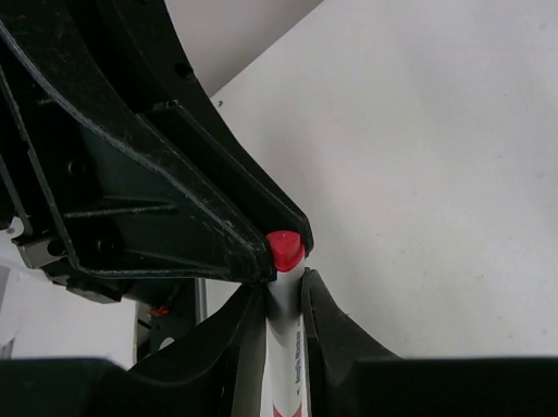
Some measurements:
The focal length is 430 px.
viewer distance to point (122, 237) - 17 cm
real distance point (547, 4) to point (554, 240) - 20 cm
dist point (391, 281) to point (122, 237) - 22 cm
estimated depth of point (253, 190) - 14 cm
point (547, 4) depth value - 33 cm
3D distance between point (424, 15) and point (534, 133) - 19 cm
